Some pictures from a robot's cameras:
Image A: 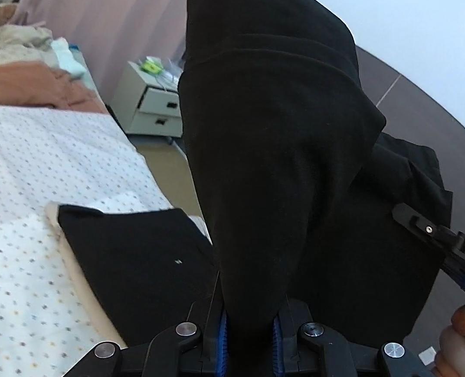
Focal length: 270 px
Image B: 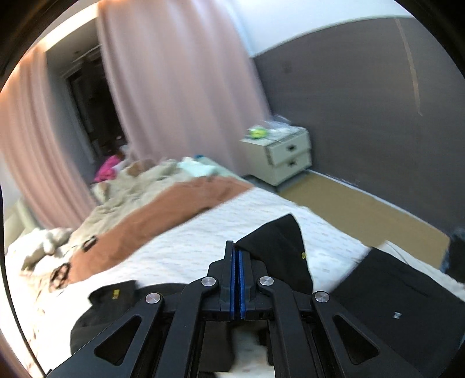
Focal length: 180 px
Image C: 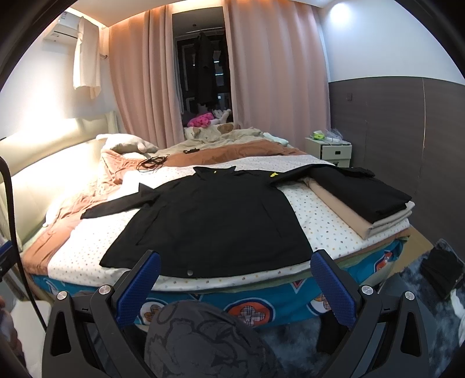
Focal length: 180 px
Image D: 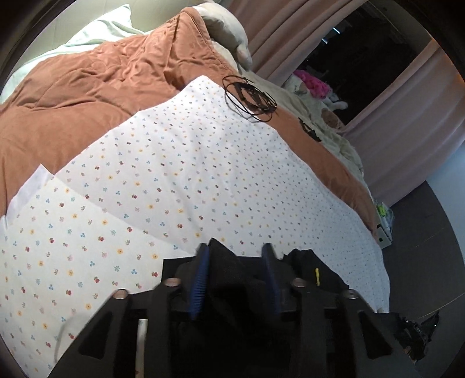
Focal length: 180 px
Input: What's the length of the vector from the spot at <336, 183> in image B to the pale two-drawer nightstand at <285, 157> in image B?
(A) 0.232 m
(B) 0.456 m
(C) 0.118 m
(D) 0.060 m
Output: (B)
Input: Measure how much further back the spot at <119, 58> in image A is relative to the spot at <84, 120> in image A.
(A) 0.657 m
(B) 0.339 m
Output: (A)
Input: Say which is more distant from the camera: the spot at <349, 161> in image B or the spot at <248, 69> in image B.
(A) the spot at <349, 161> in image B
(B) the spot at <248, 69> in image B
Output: (B)
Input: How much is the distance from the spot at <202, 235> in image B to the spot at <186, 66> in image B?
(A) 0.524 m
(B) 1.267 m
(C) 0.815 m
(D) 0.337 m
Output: (B)
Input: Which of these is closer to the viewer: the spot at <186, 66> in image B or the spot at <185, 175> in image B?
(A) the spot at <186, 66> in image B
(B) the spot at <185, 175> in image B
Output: (B)
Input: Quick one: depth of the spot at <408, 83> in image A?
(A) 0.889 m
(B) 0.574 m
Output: (A)
